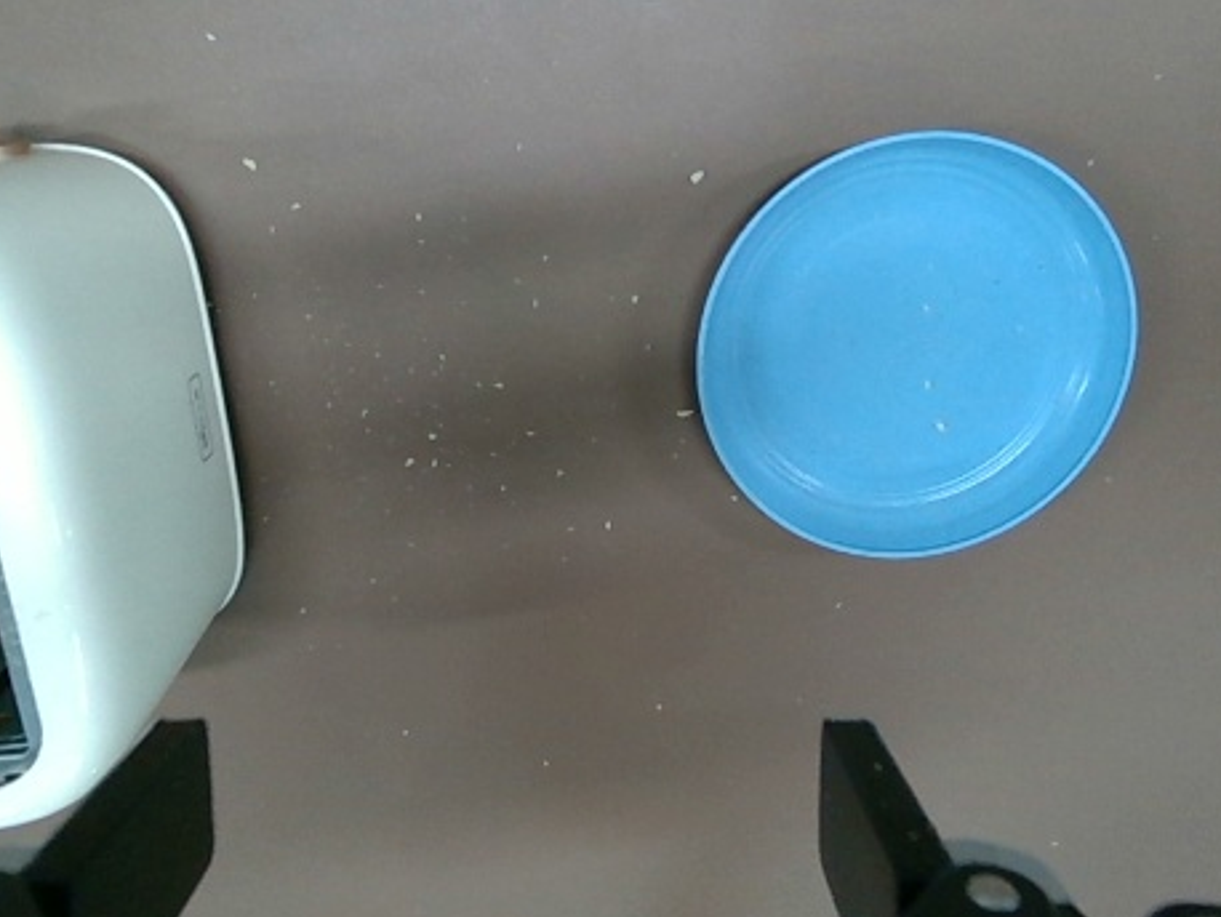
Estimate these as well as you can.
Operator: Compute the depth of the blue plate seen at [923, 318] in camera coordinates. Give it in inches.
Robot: 18.7 inches.
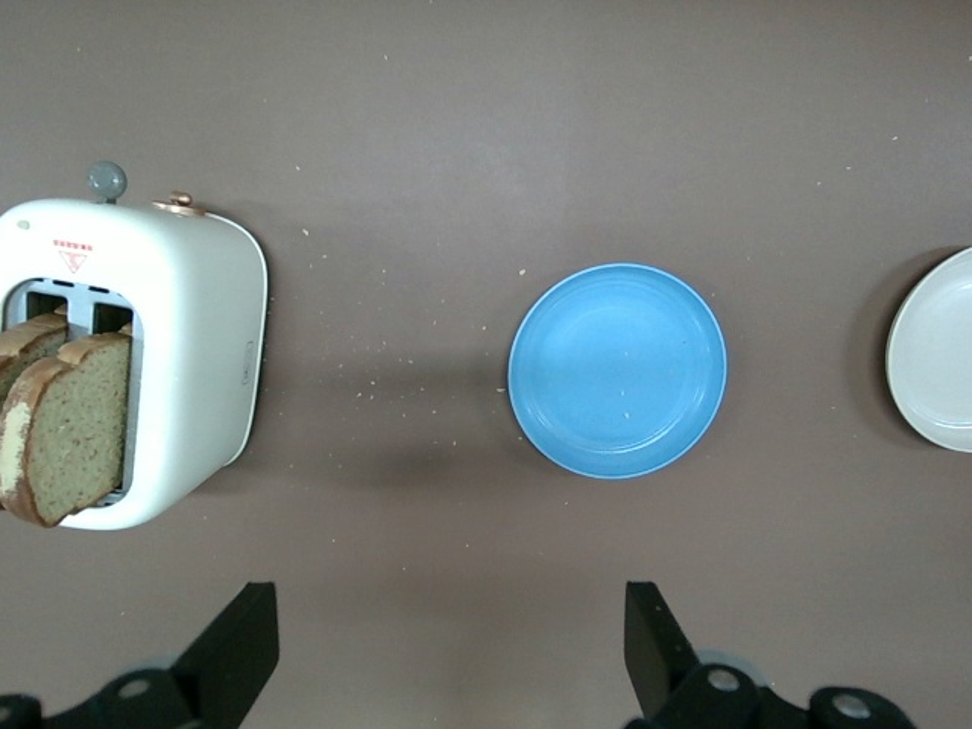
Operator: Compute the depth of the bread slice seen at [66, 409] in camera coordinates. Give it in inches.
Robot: 13.5 inches.
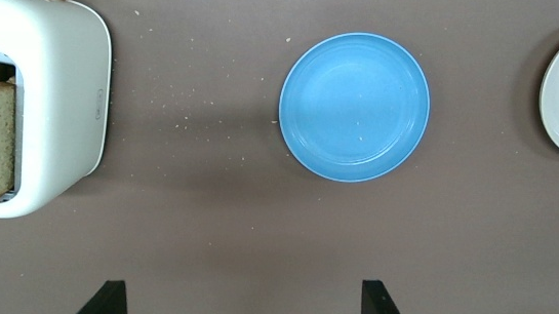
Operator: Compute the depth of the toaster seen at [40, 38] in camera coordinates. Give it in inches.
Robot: 14.4 inches.
